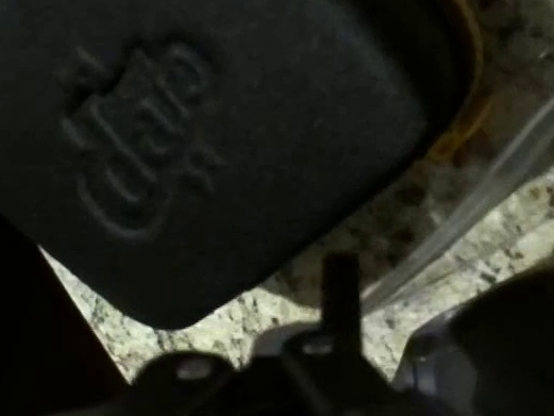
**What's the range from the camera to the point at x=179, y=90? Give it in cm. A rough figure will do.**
18 cm

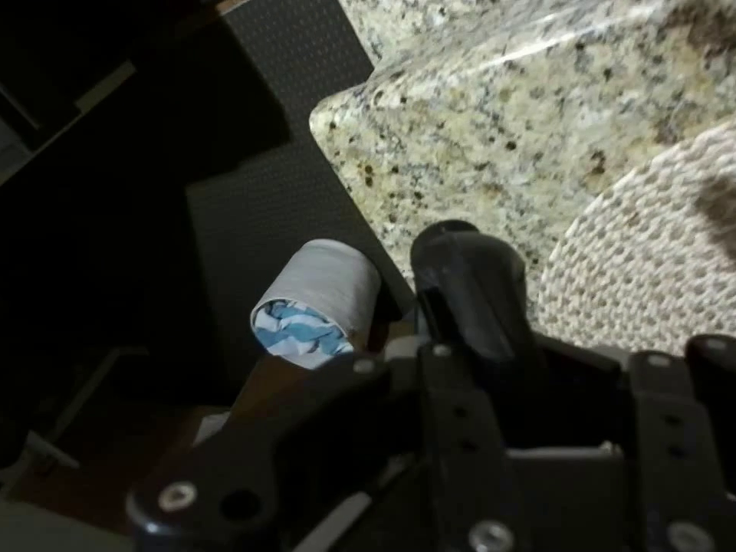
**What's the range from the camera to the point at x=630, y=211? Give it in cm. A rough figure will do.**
34 cm

